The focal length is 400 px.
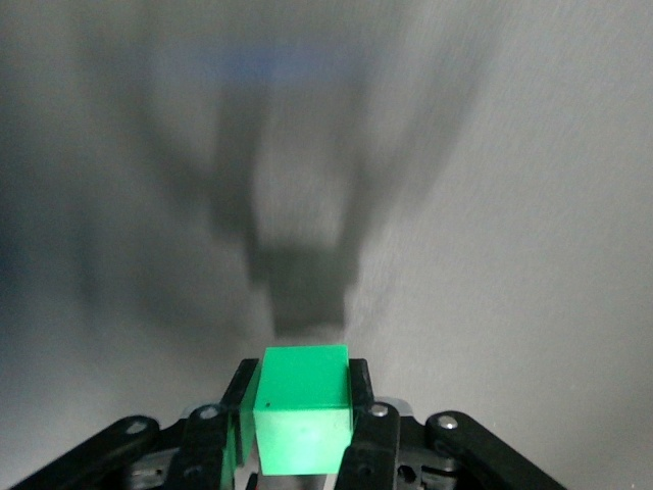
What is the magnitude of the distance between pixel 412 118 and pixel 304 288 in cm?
9.1

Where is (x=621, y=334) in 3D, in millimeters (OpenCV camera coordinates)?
(147, 43, 198)

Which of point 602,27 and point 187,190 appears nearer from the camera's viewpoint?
point 602,27

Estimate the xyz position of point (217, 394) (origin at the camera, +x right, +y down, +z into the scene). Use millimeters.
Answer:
(-65, 85, 230)

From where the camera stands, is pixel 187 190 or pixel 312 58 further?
pixel 187 190

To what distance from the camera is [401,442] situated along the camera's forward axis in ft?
0.357

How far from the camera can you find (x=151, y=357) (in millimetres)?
217

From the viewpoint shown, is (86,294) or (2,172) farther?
(86,294)

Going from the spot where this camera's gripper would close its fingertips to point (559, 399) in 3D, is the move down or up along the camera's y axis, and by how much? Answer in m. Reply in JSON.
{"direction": "down", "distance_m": 0.023}

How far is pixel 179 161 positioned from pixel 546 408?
0.771 ft

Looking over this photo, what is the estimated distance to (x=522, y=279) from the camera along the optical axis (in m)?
0.184

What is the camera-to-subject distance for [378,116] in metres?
0.151

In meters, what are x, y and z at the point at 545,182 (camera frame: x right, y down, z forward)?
(0.088, -0.027, 0.161)

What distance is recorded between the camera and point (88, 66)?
0.145 m

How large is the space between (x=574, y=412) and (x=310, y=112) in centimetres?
22.3

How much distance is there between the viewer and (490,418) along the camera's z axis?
0.231 m

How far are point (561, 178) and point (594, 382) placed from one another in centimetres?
12.6

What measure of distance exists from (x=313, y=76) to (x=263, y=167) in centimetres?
4.1

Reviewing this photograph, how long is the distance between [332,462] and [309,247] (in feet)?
0.286

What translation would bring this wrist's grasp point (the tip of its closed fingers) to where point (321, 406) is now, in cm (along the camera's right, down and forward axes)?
(0.8, -0.8, -2.9)

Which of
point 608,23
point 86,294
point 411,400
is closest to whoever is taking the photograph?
point 608,23

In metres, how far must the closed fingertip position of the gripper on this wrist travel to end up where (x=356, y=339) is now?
0.050

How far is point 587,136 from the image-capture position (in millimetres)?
151

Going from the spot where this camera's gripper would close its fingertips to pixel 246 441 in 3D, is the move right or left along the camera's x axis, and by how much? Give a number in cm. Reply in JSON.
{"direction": "left", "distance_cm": 1.8}

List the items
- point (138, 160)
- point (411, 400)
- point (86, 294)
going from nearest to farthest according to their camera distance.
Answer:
1. point (138, 160)
2. point (86, 294)
3. point (411, 400)

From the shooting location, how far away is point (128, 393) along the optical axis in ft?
0.762

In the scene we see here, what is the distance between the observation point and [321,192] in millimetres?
167
